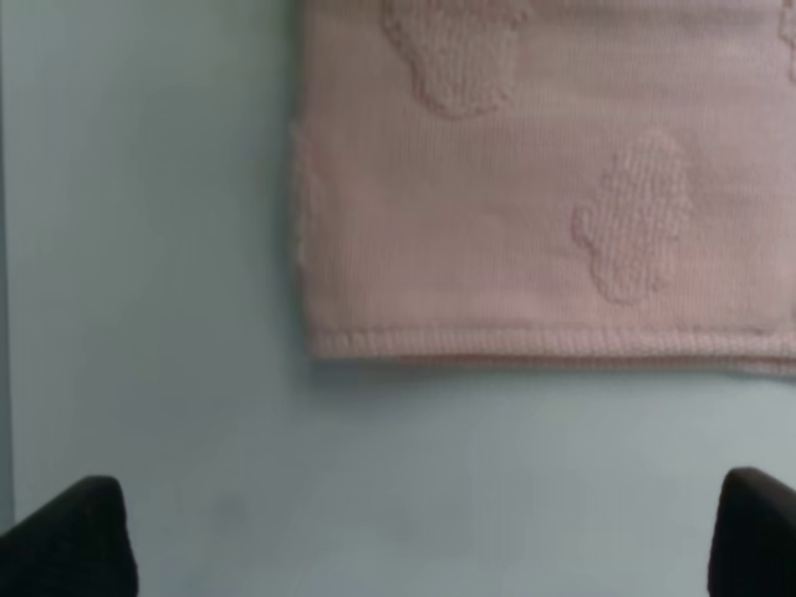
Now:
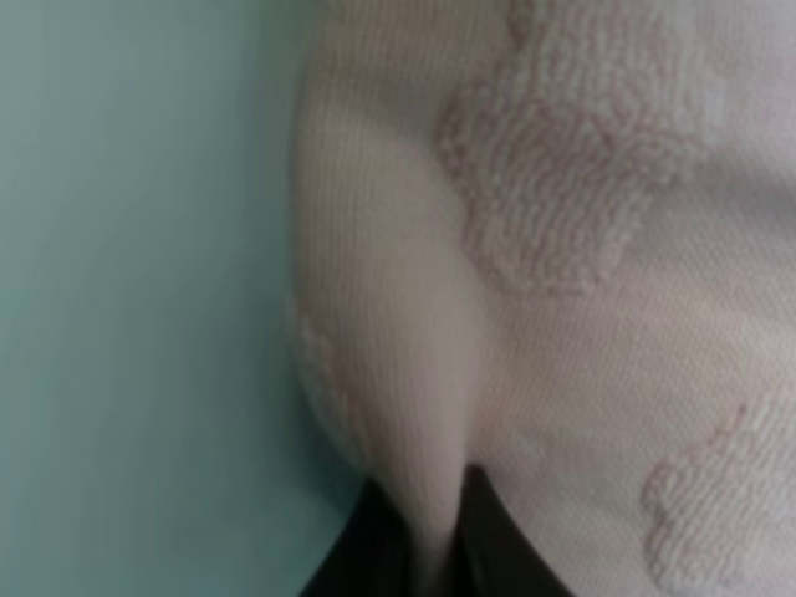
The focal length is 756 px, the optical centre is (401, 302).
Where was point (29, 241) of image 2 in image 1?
[68, 52]
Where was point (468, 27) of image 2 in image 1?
out of view
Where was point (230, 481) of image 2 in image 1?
[181, 212]
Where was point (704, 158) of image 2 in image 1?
out of view
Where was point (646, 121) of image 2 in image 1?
out of view
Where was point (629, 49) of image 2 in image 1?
out of view
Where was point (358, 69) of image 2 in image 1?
out of view
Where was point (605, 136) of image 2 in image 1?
out of view
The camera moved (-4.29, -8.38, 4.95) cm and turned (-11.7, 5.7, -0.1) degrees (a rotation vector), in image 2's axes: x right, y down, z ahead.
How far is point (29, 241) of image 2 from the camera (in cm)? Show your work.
Match in image 1: (68, 52)
Lens distortion: small
With the camera's turn undone = (68, 52) rotated by (11.7, -5.7, 0.1) degrees = (-65, -155)
Shift in y = -155 - 241 = -396 px
Pixels from centre = -155 - 302 = -457 px
Depth = (focal length × move down - pixels from centre × move ahead) / shift = (756 × (-8.38) - (-457) × 4.95) / (-396) = (-6335.28 - (-2262.15)) / (-396) = -4073.13 / (-396) = 10.3 cm
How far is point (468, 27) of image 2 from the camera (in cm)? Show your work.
Match in image 1: out of view, so can't triangulate
Estimated depth ≈ 9.4 cm
